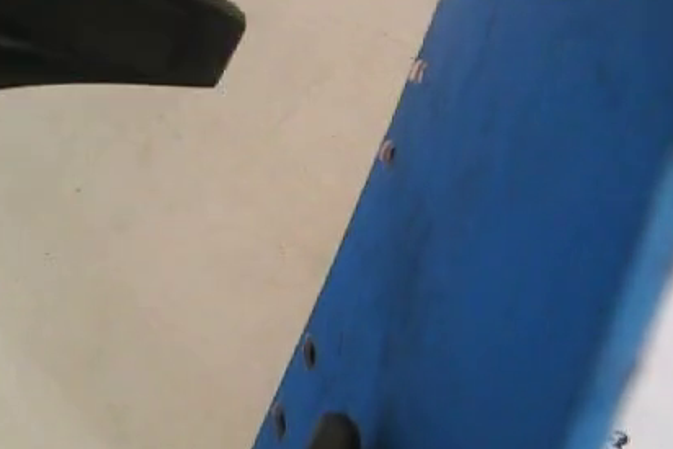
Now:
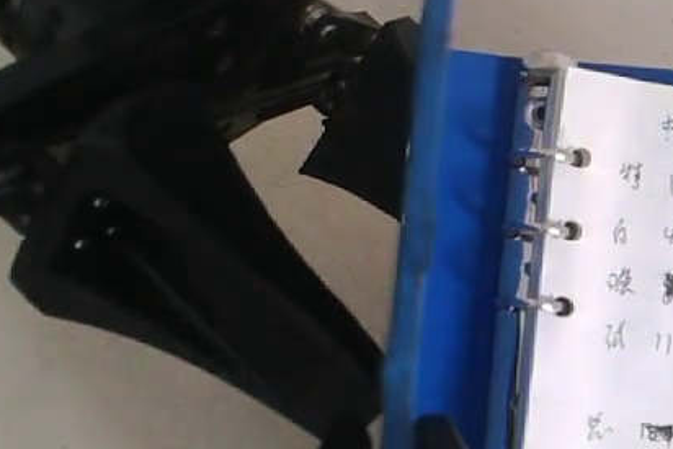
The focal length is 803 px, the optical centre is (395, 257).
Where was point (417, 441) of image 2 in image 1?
on the gripper
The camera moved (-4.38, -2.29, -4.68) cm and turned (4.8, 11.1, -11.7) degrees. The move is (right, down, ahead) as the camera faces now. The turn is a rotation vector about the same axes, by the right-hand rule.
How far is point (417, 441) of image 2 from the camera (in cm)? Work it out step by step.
Same point in image 1: it moves with the camera, so can't triangulate
Estimated depth ~ 10.5 cm
